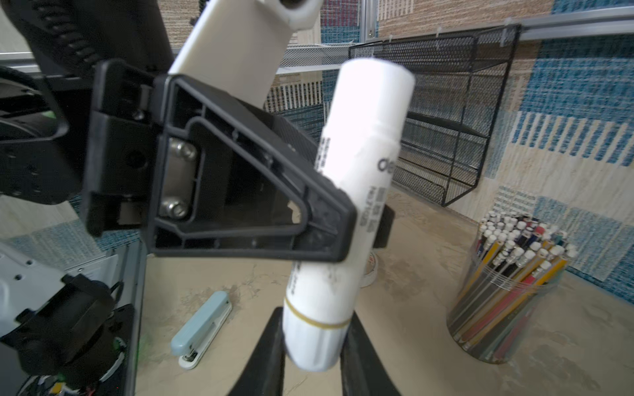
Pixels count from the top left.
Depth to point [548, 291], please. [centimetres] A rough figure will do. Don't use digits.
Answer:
Twenty-four centimetres
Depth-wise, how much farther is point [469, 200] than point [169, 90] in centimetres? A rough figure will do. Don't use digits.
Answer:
Fifty centimetres
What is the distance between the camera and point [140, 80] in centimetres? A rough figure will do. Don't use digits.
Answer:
Nine centimetres
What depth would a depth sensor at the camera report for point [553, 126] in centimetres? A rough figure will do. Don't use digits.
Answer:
Forty-one centimetres
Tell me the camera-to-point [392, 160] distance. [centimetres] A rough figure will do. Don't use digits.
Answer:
Seven centimetres
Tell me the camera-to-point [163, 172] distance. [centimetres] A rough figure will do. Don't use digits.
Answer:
Eight centimetres
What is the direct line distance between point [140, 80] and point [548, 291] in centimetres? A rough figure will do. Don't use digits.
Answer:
Thirty-eight centimetres
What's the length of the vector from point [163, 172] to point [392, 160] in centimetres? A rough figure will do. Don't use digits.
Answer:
Eight centimetres
